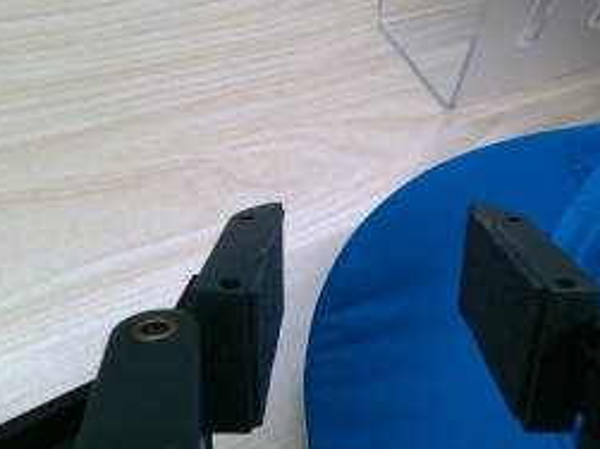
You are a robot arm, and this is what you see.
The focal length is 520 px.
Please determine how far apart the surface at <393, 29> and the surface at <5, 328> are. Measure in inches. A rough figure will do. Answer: 8in
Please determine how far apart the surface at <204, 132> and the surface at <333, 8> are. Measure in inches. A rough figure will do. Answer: 4in
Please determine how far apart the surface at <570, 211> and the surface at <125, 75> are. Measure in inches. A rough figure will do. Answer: 7in
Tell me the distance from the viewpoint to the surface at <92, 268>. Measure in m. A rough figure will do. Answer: 0.17m
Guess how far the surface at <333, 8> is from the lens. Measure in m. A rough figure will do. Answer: 0.26m
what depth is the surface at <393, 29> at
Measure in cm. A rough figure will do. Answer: 25cm
